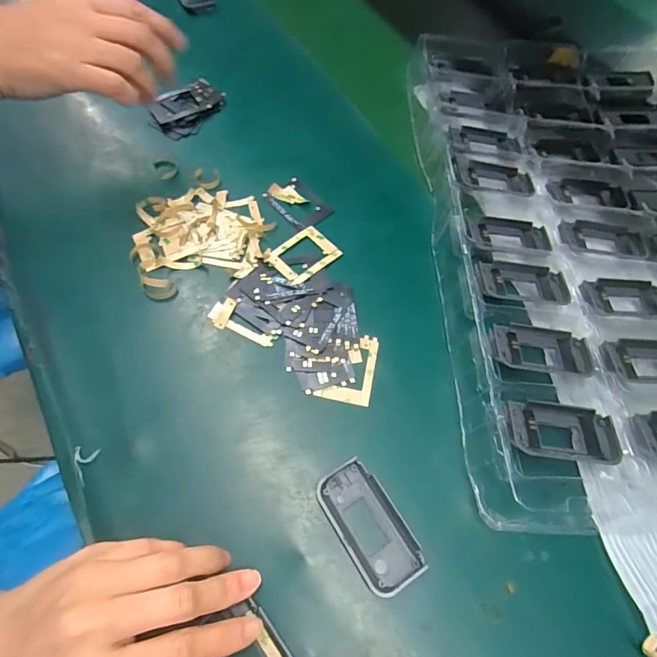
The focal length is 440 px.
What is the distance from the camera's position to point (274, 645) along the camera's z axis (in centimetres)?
24.1

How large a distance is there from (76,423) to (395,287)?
253 millimetres

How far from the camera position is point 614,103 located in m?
0.487

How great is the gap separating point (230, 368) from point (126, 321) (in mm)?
87

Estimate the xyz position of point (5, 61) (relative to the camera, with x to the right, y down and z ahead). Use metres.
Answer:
(-0.223, -0.184, 0.304)

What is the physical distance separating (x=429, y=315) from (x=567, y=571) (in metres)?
0.192

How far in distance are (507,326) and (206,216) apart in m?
0.258

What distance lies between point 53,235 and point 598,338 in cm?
44.8

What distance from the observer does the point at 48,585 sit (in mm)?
217

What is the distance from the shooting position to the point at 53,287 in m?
0.341

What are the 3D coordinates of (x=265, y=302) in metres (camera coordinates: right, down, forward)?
(-0.049, -0.020, 0.341)

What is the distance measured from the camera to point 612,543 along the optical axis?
27.6 centimetres

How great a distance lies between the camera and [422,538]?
27.6 centimetres

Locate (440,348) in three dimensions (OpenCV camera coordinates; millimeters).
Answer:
(85, 15, 336)

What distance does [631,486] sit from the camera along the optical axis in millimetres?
289

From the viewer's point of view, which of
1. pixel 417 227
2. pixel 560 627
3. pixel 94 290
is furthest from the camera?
pixel 417 227

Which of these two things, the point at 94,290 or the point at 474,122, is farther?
the point at 474,122

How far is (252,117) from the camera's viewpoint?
0.444 meters

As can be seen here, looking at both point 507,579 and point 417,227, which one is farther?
point 417,227

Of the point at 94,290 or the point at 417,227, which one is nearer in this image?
the point at 94,290

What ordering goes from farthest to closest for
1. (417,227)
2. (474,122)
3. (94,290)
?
(474,122), (417,227), (94,290)

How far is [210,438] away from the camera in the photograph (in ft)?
0.955

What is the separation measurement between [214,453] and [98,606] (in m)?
0.101
